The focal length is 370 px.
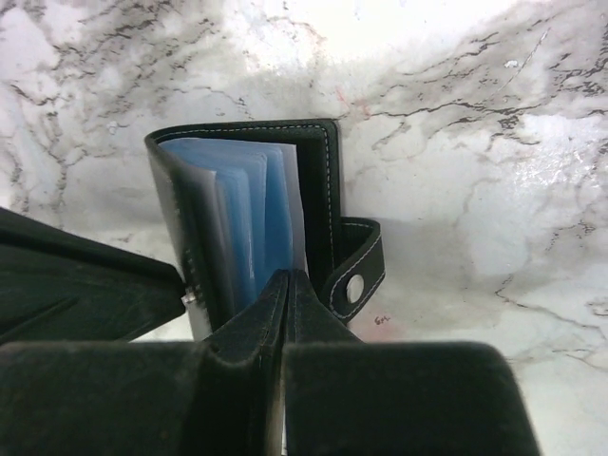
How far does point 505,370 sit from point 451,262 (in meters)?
0.123

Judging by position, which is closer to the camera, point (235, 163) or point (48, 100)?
point (235, 163)

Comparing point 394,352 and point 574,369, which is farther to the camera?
point 574,369

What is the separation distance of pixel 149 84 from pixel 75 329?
105 millimetres

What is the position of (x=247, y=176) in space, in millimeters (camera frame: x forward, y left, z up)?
(125, 20, 18)

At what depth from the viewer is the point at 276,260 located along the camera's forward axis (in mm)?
137

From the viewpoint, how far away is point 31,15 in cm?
16.7

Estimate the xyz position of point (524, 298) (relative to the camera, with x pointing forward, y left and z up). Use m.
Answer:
(0.145, -0.086, -0.027)

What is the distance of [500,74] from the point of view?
119 millimetres

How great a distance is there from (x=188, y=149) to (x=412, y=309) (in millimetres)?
115

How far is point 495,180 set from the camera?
13.2cm

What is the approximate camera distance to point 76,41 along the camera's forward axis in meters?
0.165

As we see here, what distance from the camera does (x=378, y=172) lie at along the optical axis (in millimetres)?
144

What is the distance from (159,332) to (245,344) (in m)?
0.175

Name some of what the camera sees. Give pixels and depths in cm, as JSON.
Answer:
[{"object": "blue-grey sleeves", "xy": [248, 218], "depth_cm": 12.6}, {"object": "closure strap", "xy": [353, 275], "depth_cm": 12.5}]

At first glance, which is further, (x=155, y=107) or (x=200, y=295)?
(x=155, y=107)

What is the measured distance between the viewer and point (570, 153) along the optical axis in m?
0.121

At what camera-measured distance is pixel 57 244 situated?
12.4 centimetres
